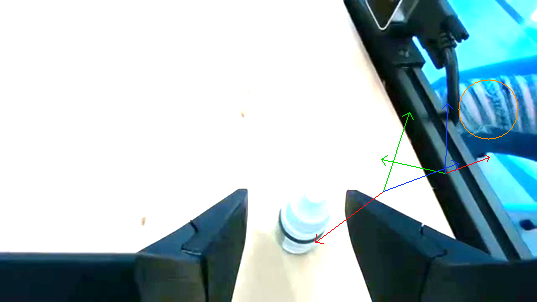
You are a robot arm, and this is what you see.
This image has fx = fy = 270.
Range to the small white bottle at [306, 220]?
0.09 m

